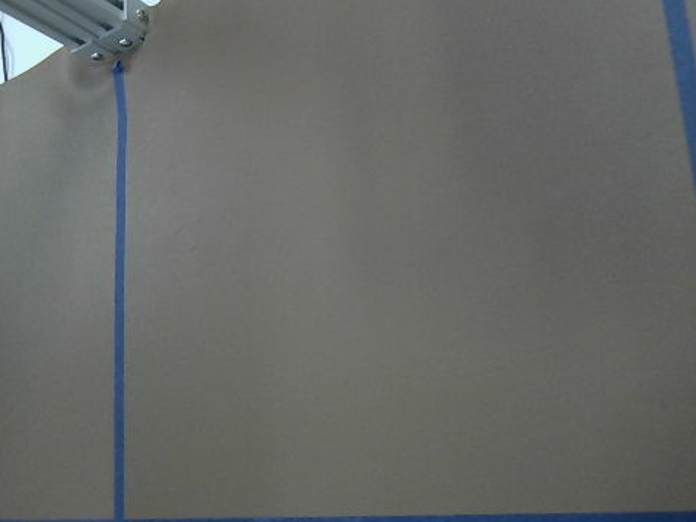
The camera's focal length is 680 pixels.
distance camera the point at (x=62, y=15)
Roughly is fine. 51 cm
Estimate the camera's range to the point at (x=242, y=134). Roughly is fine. 48 cm
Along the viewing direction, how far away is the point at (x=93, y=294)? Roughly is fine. 53 cm
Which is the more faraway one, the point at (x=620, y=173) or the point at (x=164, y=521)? the point at (x=164, y=521)
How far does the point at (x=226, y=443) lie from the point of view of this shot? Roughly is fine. 44 cm
